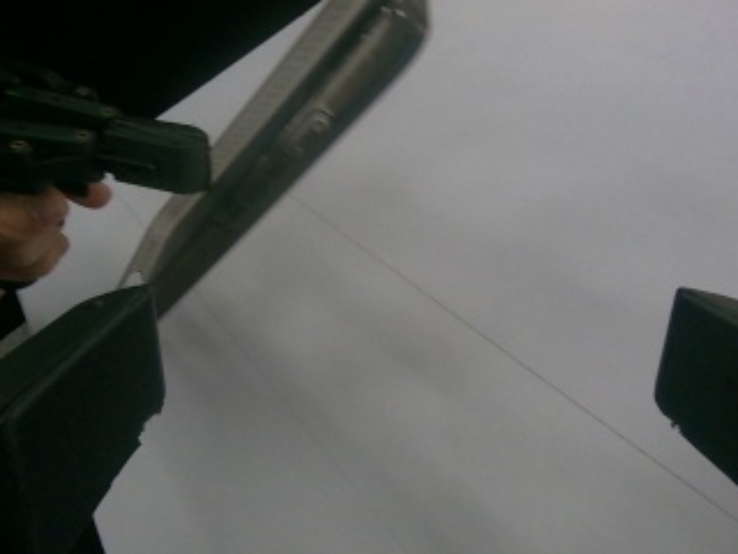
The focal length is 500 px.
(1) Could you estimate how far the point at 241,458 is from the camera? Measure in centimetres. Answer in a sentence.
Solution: The camera is separated from the point at 241,458 by 25 centimetres.
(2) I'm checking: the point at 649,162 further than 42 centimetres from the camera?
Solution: no
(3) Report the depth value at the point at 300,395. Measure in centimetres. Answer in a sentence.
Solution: In this image, the depth of the point at 300,395 is roughly 25 centimetres.
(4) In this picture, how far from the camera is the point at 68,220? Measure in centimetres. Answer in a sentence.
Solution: The range from the camera to the point at 68,220 is 43 centimetres.
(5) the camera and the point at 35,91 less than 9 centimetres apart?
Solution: no
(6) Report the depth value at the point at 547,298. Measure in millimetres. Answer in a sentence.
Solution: Measured from the camera, the point at 547,298 is 246 millimetres away.
